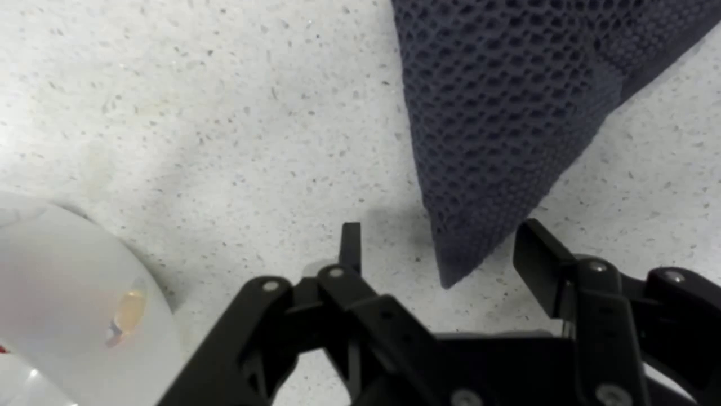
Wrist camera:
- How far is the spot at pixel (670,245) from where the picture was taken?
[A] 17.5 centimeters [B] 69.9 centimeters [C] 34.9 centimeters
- A
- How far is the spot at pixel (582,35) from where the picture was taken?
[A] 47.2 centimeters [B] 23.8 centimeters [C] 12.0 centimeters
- C
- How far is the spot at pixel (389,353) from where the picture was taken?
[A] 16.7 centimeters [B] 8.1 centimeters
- B
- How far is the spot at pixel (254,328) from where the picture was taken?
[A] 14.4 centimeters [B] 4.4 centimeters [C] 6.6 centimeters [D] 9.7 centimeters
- D
